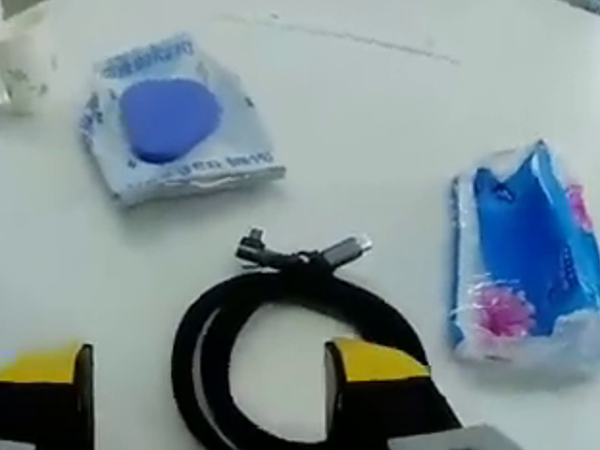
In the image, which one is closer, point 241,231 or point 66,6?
point 241,231

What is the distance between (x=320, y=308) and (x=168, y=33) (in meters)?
0.395

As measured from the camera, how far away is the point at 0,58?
246mm

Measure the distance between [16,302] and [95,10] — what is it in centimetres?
54.3

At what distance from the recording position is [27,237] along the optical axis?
20.6 centimetres

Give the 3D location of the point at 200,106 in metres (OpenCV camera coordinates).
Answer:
(-0.073, -0.088, 0.288)

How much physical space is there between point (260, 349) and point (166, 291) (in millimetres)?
56

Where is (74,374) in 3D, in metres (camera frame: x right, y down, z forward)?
(-0.053, 0.039, 0.084)

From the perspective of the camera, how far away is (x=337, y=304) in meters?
0.191

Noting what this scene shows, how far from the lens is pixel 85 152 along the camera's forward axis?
0.266m

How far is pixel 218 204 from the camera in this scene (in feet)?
0.778

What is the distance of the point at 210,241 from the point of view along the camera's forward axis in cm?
21.8

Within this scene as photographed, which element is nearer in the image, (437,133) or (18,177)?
(18,177)

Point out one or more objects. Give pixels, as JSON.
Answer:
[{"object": "coiled black cable", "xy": [302, 354]}]

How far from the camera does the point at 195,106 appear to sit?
0.288 metres

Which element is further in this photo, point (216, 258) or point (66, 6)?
point (66, 6)

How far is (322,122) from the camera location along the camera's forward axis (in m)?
0.304

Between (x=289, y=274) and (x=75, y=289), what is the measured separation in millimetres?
110
